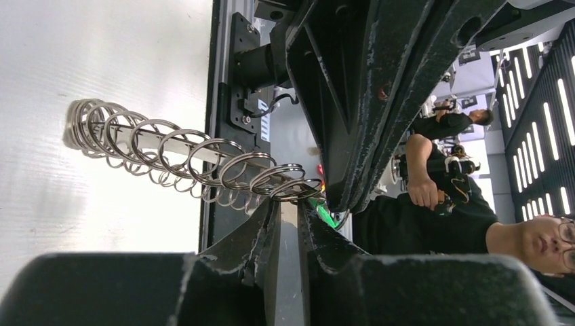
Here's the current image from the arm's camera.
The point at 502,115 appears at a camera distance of 421.8 centimetres.
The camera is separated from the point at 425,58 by 10.0 centimetres.
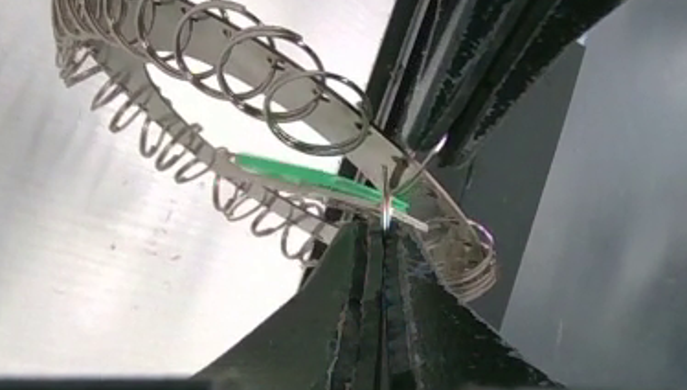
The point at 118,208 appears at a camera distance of 35.1 centimetres.
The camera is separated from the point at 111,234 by 35.1 centimetres.
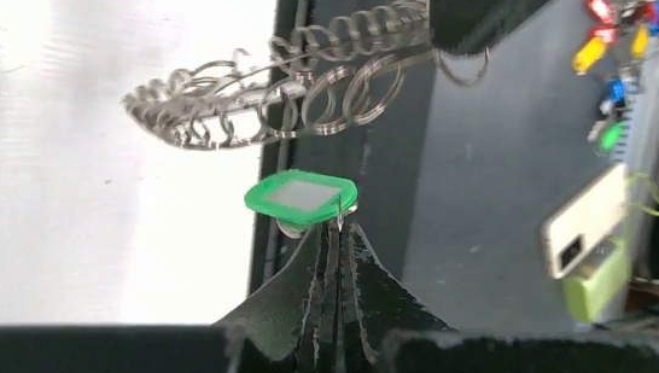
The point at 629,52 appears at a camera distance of 61.7 centimetres.
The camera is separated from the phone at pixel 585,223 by 62.2 centimetres.
